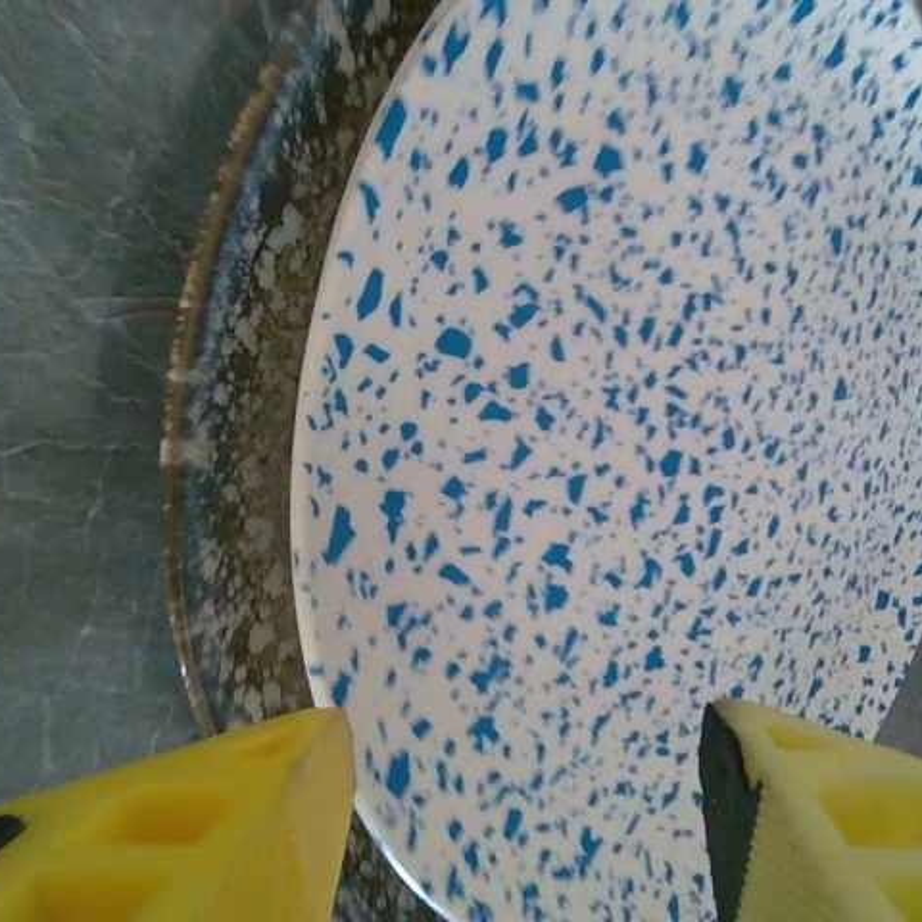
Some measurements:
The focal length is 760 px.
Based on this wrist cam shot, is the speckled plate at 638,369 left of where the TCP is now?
no

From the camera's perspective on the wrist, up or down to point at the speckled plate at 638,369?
up

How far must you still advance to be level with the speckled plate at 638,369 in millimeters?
about 84 mm

